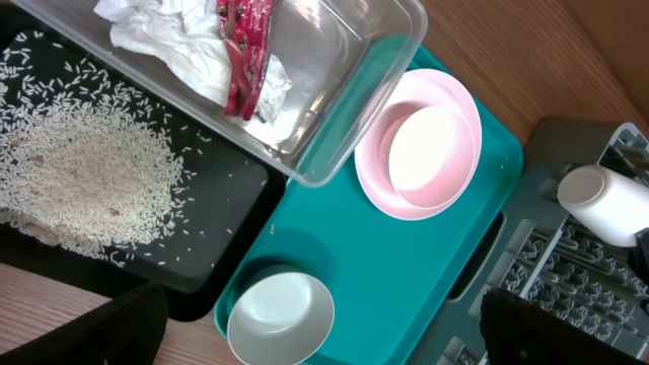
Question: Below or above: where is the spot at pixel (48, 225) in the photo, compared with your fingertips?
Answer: above

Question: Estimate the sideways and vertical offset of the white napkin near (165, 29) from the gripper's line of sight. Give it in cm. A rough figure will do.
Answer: left 13 / up 7

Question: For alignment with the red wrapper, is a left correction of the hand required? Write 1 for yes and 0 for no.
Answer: 1

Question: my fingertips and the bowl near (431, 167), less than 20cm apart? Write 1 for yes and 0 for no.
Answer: 0

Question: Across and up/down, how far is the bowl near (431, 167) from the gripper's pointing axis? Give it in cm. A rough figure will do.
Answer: right 14 / down 10

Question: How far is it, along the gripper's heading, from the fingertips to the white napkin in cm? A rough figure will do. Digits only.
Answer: 23

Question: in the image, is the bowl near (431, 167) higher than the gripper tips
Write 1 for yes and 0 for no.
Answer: 1

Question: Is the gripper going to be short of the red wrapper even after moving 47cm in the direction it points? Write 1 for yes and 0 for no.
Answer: 0

